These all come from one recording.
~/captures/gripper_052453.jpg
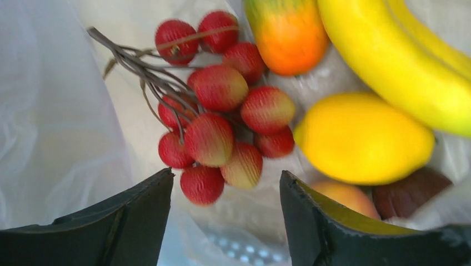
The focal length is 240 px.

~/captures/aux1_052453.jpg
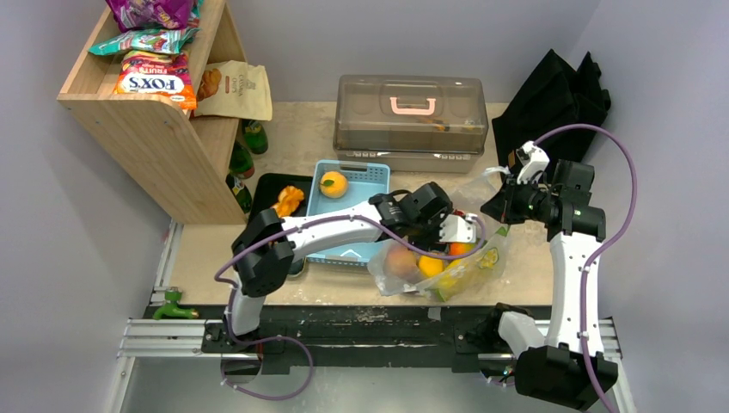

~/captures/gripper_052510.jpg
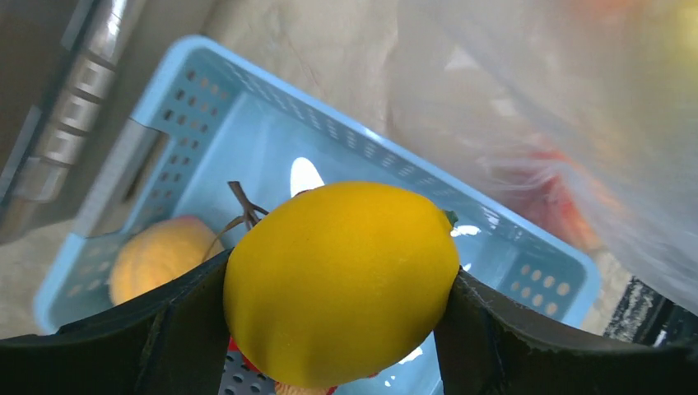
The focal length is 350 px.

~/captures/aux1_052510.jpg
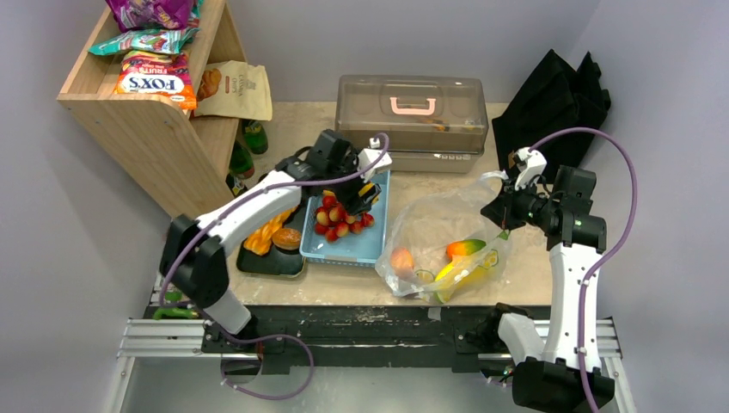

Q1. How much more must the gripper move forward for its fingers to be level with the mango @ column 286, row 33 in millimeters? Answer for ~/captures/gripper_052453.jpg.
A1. The fingertips would draw even with the mango @ column 286, row 33 after a forward move of 81 millimeters.

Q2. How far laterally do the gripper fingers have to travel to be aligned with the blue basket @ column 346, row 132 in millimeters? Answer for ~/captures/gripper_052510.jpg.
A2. For the fingers to line up with the blue basket @ column 346, row 132, the hand should shift 3 millimeters to the right.

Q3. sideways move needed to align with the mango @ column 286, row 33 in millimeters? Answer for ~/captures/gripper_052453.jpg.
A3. Compared with the fingertips, the mango @ column 286, row 33 sits off to the side by 41 millimeters to the right.

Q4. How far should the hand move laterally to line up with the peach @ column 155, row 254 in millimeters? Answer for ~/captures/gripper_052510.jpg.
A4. The side offset from the fingertips to the peach @ column 155, row 254 works out to 122 millimeters to the left.

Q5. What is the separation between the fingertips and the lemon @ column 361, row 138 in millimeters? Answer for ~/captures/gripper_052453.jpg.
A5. From the end effector fingertips to the lemon @ column 361, row 138 it is 93 millimeters.

